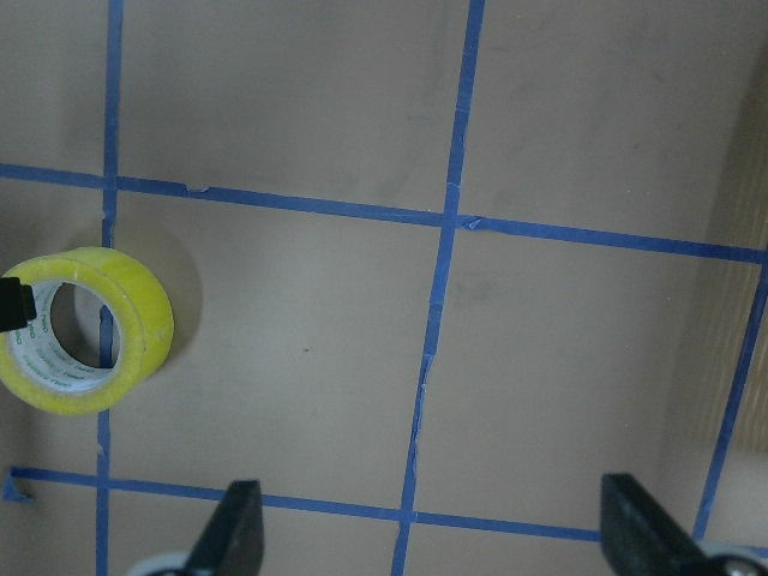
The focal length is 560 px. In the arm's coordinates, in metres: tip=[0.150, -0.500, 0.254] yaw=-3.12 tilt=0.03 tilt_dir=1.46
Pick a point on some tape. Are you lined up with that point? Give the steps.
Tape: pixel (39, 371)
Where the gripper would land: (406, 322)
Gap right in the image ≈ -0.260 m
Gap up in the image ≈ -0.022 m
Image right, in the arm's axes = (cos(yaw), sin(yaw)) = (cos(-3.12), sin(-3.12)) = (-1.000, -0.022)
Image up, in the arm's axes = (-sin(yaw), cos(yaw)) = (0.022, -1.000)
Move = gap right * image right + gap up * image up = -0.260 * (-1.000, -0.022) + (-0.022) * (0.022, -1.000) = (0.260, 0.028) m
Target = tip + move = (0.150, -0.500) + (0.260, 0.028) = (0.410, -0.472) m
Distance to move = sqrt(0.260^2 + 0.028^2) = 0.262 m
Lined up (within 0.02 m)? 0.262 >= 0.02, so no
